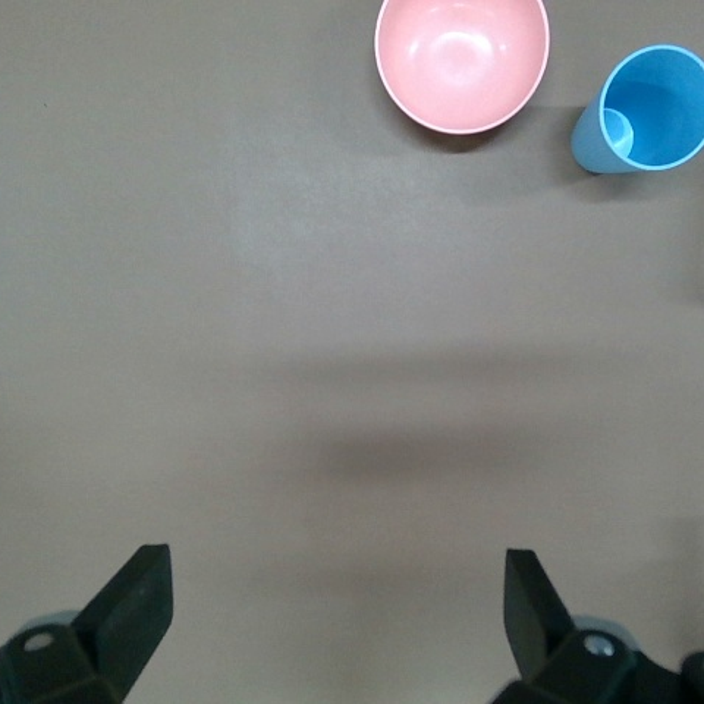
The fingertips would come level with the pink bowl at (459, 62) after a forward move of three hundred forty-five millimetres.
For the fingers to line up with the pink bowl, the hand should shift eighty-one millimetres right.
